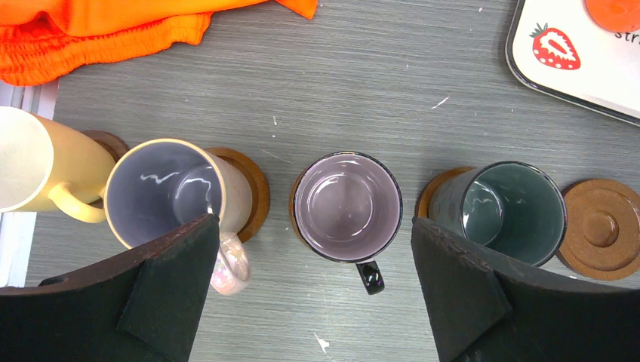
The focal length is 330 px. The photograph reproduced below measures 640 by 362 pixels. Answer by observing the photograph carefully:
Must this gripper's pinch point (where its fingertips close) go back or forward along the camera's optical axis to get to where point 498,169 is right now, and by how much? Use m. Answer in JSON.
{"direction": "forward", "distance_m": 0.125}

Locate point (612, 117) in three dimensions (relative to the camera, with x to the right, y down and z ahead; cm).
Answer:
(33.4, -7.5, 36.9)

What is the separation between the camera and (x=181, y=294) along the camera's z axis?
10.9 cm

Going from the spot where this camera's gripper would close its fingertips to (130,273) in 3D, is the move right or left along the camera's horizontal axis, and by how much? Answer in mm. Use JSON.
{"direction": "left", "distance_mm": 45}

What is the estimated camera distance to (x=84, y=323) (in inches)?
2.54

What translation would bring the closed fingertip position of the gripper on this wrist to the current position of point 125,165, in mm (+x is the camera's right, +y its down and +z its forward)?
(-136, -30, 82)

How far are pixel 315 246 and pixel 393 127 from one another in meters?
0.175

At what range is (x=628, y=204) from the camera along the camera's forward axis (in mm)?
352

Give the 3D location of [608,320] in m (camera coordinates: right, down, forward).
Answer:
(0.045, 0.021, 0.050)

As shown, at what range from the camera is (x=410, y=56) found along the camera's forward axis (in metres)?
0.369

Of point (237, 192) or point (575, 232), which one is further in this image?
point (575, 232)

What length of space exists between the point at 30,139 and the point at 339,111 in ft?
0.952

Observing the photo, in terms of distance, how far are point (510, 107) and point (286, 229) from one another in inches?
11.30

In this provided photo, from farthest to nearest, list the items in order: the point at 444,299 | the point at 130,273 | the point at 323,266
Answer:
the point at 323,266 → the point at 444,299 → the point at 130,273

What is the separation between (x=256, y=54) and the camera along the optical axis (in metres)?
0.365

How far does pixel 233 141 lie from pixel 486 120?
0.283 metres

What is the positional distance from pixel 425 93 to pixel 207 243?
0.311 meters

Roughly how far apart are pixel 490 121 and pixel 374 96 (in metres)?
0.133

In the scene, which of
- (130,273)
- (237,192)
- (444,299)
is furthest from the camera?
(237,192)

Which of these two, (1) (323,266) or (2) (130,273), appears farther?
(1) (323,266)

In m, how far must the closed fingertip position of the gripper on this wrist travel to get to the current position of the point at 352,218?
0.199

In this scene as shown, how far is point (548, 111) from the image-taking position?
0.368 m

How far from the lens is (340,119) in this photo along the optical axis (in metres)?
0.362

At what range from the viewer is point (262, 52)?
1.198 feet

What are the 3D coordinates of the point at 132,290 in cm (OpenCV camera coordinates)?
(-4.7, 2.7, 8.1)

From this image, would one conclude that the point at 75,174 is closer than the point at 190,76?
Yes

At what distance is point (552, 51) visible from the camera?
369 millimetres
